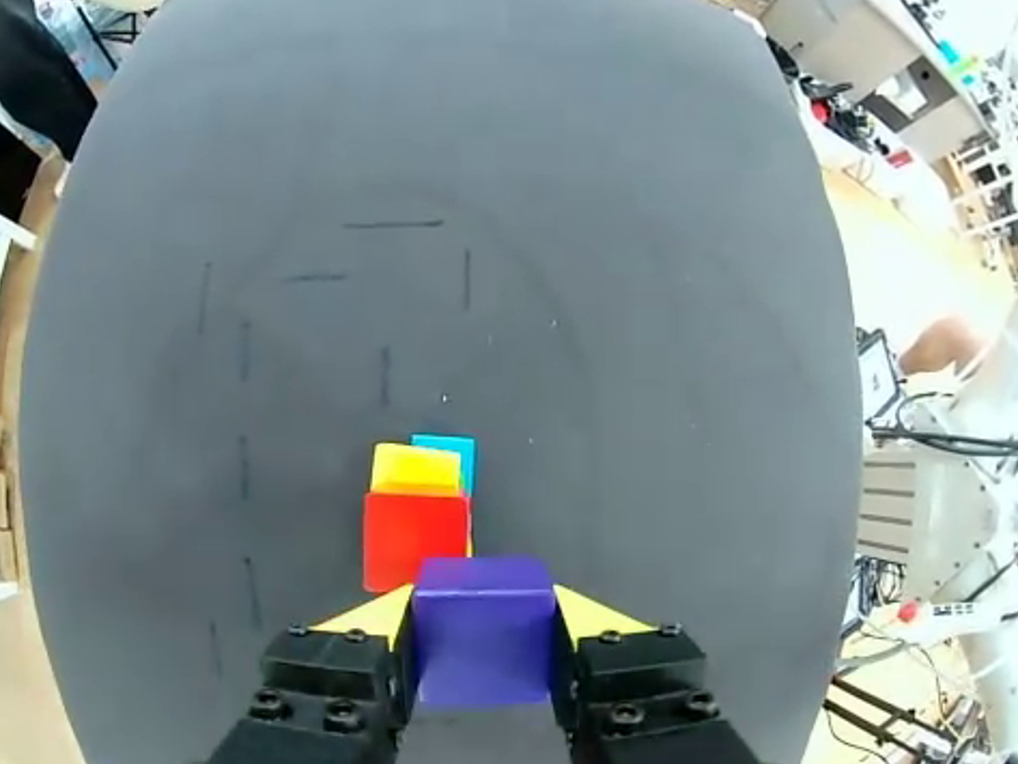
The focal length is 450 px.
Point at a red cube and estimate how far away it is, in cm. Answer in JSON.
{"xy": [418, 541], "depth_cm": 12.6}
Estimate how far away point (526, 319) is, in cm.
25.5
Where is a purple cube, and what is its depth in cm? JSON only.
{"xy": [485, 625], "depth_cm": 9.6}
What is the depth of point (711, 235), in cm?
27.5
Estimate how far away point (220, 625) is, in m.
0.223
